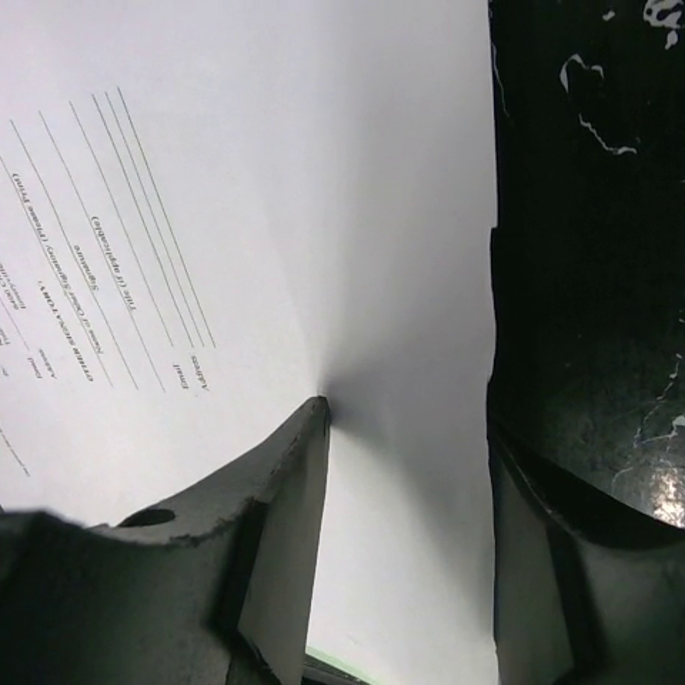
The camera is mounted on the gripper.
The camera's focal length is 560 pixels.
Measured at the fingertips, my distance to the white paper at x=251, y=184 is 7.3 cm.
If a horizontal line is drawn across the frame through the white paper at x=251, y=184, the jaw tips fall below it.
